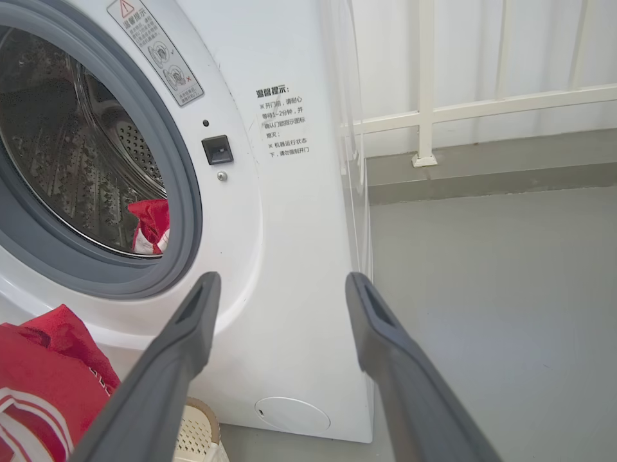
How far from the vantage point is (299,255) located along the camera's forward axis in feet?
0.852

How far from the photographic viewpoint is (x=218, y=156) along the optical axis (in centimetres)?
24.1

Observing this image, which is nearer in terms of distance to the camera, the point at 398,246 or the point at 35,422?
the point at 35,422

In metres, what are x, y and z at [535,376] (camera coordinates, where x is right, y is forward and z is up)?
(0.340, 0.497, -0.219)

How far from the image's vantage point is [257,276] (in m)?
0.281

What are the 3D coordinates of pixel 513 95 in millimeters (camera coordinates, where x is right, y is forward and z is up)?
(535, 863, 356)

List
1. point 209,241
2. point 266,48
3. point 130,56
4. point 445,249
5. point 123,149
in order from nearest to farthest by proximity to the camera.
1. point 266,48
2. point 130,56
3. point 209,241
4. point 123,149
5. point 445,249

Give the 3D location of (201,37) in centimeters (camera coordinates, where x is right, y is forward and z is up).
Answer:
(-6.4, 18.1, 11.7)

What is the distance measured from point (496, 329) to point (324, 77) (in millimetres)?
564

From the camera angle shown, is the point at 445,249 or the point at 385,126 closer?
the point at 445,249

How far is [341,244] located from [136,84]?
0.198 metres

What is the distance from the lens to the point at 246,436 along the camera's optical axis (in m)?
0.482

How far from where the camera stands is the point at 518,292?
0.632m

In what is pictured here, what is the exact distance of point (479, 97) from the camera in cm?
87.3

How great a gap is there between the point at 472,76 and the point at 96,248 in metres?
0.946

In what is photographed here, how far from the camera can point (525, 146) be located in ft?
3.131

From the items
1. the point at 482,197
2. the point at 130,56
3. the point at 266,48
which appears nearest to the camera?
the point at 266,48

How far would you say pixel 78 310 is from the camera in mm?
396

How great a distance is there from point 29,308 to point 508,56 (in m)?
1.121

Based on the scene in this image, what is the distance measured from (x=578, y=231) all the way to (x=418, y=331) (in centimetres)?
45.1

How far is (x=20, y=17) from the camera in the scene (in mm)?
198

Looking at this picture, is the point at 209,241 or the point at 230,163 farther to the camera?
the point at 209,241

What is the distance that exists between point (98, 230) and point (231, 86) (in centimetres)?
44.1
